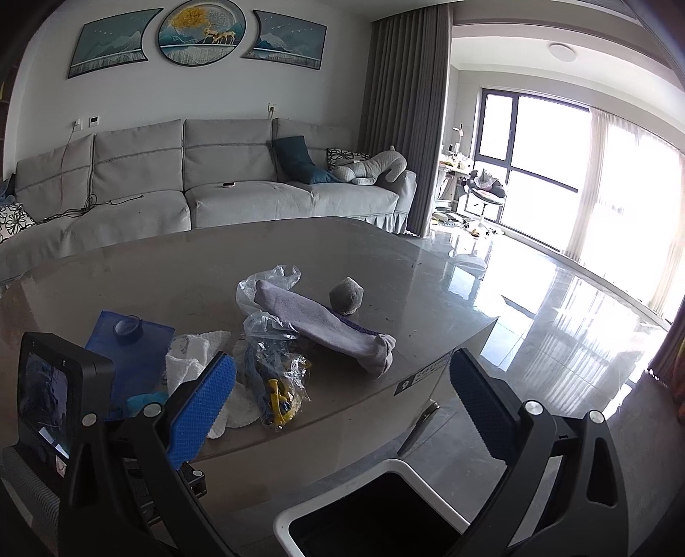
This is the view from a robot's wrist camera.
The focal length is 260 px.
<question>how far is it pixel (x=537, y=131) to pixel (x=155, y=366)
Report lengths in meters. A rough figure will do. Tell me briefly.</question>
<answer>The vector from pixel (x=537, y=131) to pixel (x=155, y=366) has a length of 4.3 m.</answer>
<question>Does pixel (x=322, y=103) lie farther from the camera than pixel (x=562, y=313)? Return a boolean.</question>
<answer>true</answer>
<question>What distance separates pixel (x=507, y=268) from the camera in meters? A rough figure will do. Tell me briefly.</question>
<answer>Relative to the camera, pixel (x=507, y=268) sits at a depth of 2.0 m.</answer>
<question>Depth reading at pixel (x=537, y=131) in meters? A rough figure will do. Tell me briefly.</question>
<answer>Pixel (x=537, y=131) sits 2.4 m from the camera.</answer>
